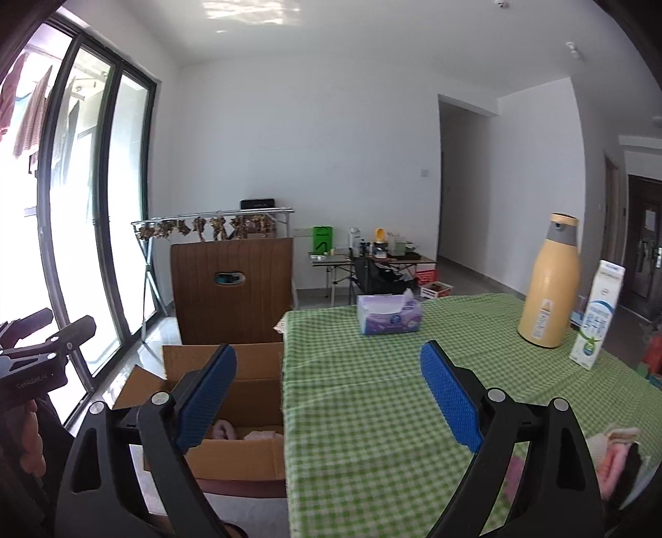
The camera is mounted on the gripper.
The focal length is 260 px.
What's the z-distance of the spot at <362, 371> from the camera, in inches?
It's about 16.9 in away.

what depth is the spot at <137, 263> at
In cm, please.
Roughly 179.9 cm.

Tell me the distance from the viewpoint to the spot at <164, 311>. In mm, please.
2076 mm.

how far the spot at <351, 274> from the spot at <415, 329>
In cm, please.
Just about 158.1 cm.

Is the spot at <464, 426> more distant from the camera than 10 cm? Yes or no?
no

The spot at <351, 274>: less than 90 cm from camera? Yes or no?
no

